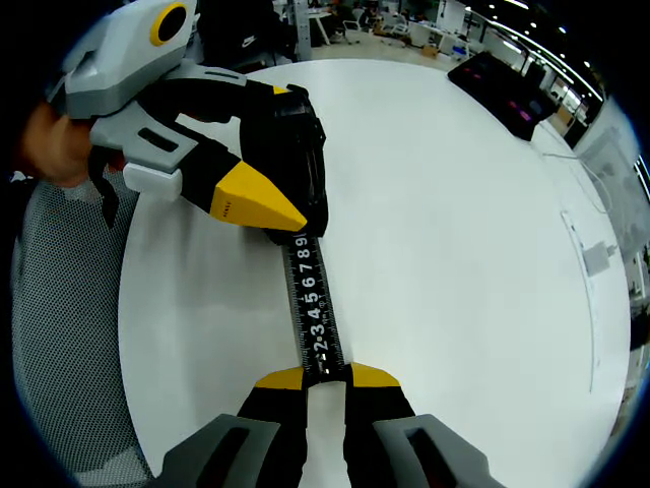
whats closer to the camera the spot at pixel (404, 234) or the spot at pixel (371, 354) the spot at pixel (371, 354)
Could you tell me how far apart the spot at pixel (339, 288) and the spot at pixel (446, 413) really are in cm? 12.6 centimeters
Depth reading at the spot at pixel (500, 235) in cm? 15.5 centimeters
